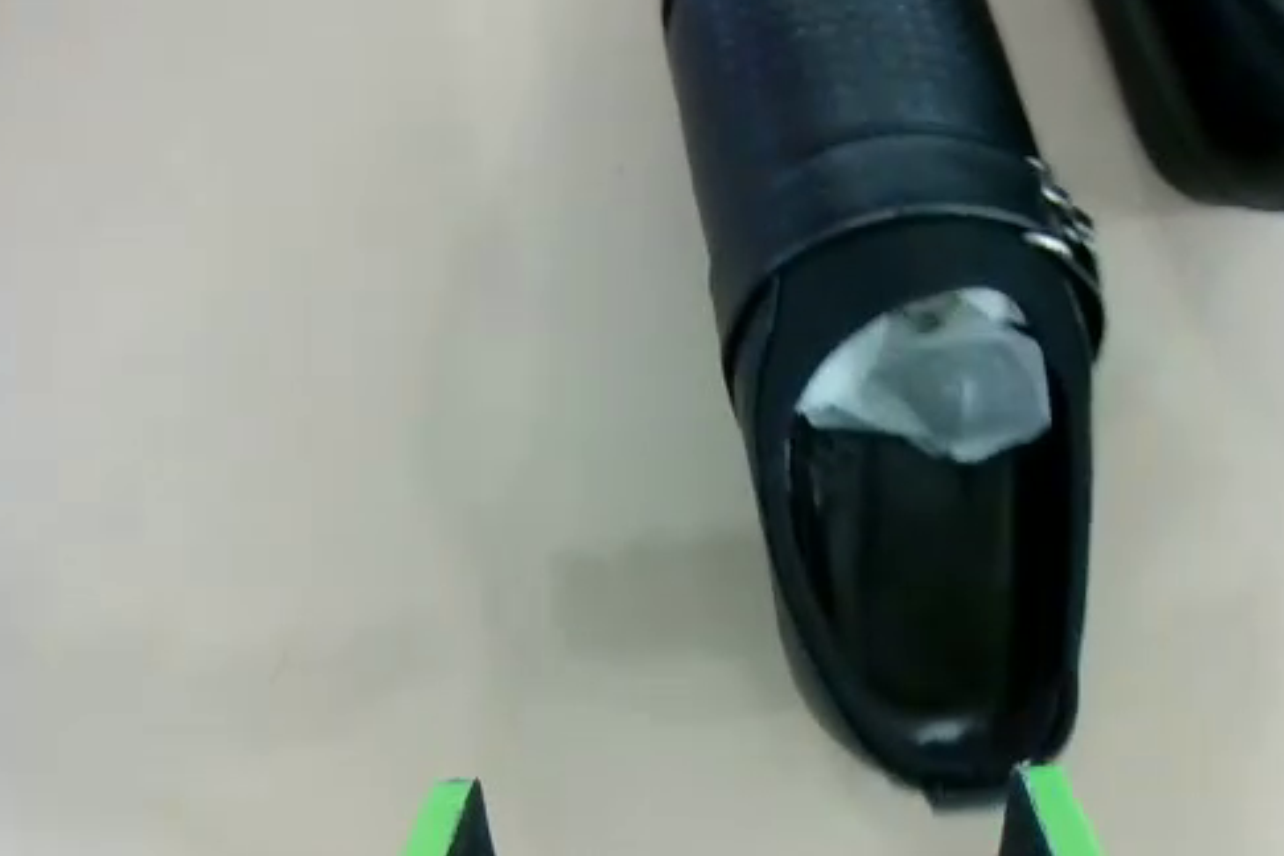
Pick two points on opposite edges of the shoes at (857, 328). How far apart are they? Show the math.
Real size ≈ 7.7 cm
Edge pixels: (723, 352), (1095, 287)
Apparent size = √((1095 - 723)² + (352 - 287)²) = 378 px
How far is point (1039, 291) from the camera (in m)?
0.171
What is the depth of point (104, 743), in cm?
28.0
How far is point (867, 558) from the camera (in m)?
0.187
